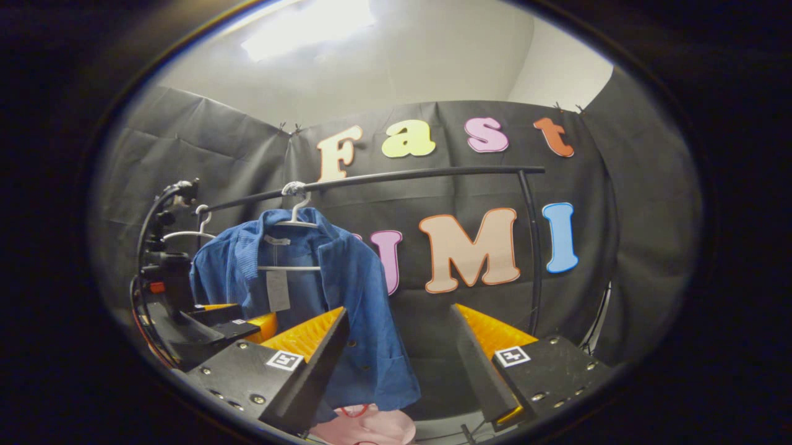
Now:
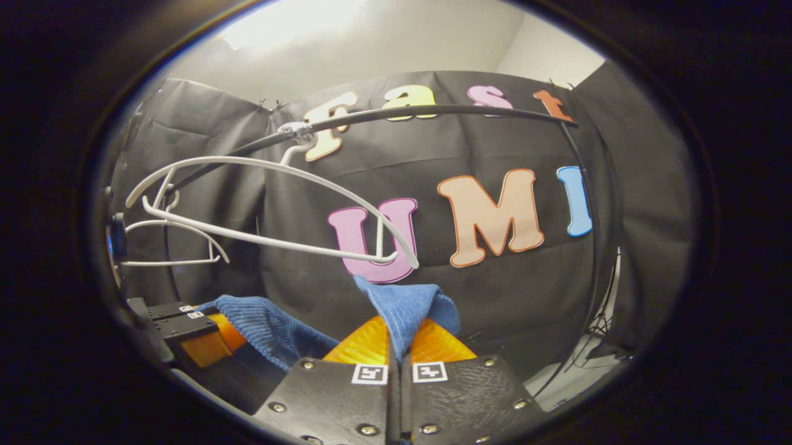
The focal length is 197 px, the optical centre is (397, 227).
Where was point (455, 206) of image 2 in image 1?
[433, 241]
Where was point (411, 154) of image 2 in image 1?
[403, 192]
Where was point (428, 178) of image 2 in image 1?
[414, 214]
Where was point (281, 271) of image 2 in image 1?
hidden
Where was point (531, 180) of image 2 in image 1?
[511, 218]
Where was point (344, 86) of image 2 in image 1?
[354, 117]
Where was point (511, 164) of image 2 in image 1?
[495, 202]
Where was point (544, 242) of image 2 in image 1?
[520, 277]
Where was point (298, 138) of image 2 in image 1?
[297, 196]
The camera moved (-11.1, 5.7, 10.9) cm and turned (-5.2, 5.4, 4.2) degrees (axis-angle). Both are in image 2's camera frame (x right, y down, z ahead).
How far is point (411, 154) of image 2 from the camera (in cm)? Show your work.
Match in image 1: (403, 192)
Lens distortion: too large to triangulate
Depth by eye: about 62.4 cm
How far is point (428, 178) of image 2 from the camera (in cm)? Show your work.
Match in image 1: (414, 214)
Lens distortion: too large to triangulate
Depth by eye: about 60.3 cm
